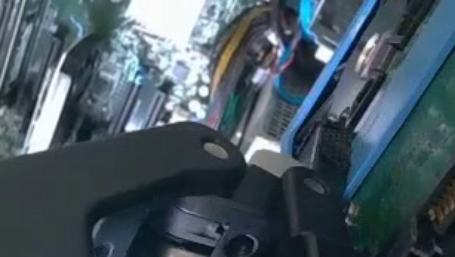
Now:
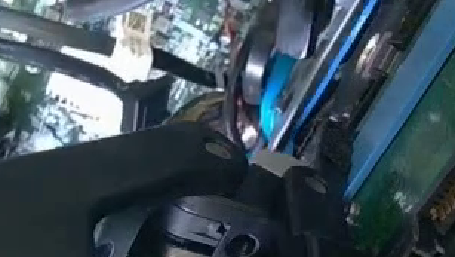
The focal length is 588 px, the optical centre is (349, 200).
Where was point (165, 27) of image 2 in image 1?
out of view
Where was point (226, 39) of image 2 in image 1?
out of view
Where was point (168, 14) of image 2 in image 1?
out of view
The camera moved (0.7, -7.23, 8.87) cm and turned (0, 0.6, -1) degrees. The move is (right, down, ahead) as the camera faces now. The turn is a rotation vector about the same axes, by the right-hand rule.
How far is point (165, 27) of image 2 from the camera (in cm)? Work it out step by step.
Match in image 1: out of view, so can't triangulate
Estimated depth ≈ 31.0 cm
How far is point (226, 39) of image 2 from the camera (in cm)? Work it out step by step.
Match in image 1: out of view, so can't triangulate
Estimated depth ≈ 31.4 cm
